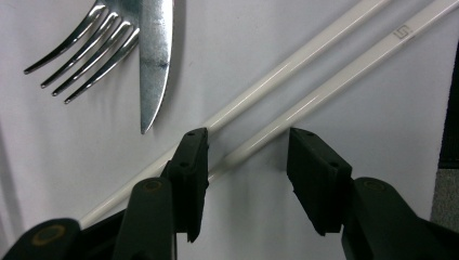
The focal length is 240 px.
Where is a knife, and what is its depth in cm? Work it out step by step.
Location: (157, 13)
Opposite edges: (140, 67), (169, 67)
Span in the image = 169 - 140 = 29 px
Real span ≈ 1.2 cm
Depth = focal length · real span / span in the image = 240 · 1.2 / 29 = 9.9 cm
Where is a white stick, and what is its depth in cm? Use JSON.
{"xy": [247, 98], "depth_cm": 10.6}
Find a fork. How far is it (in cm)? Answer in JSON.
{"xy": [114, 15], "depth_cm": 9.9}
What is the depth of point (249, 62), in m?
0.103
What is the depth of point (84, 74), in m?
0.107
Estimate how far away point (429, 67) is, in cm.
9.8
